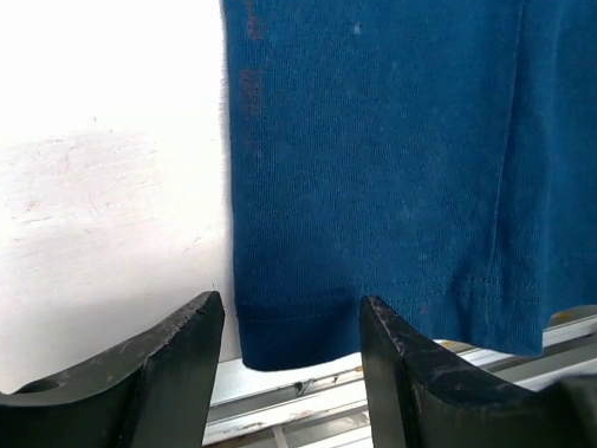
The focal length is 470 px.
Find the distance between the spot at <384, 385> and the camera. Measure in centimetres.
The estimated depth of the spot at <384, 385> from the camera is 9.7 cm.
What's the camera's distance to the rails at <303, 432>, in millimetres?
Measured from the camera, the rails at <303, 432> is 179 mm away.
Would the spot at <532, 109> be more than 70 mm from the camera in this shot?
Yes.
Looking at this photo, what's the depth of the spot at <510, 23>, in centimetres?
The spot at <510, 23> is at a depth of 14.6 cm.
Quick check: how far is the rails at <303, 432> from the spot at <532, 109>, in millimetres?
In the real scene, the rails at <303, 432> and the spot at <532, 109> are separated by 143 mm, point to point.
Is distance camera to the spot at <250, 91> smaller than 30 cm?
Yes.
